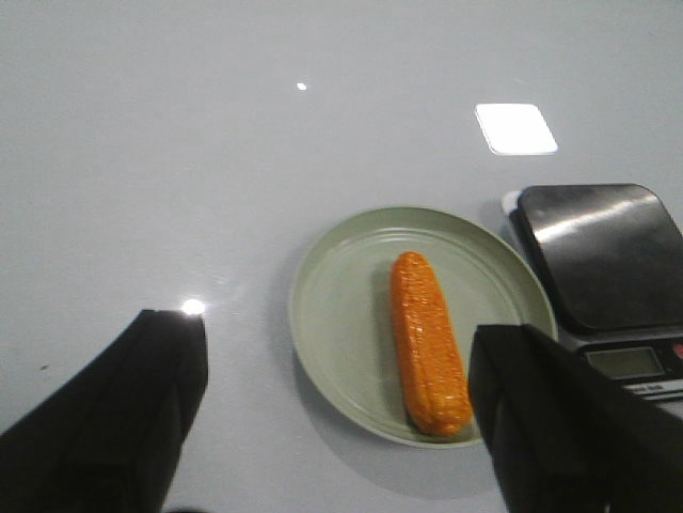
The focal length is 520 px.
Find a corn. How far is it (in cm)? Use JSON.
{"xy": [430, 363], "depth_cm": 33.9}
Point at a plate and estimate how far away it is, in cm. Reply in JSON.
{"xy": [339, 312], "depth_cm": 38.9}
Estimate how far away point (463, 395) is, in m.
0.33
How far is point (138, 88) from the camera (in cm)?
53.0
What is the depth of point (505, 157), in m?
0.53
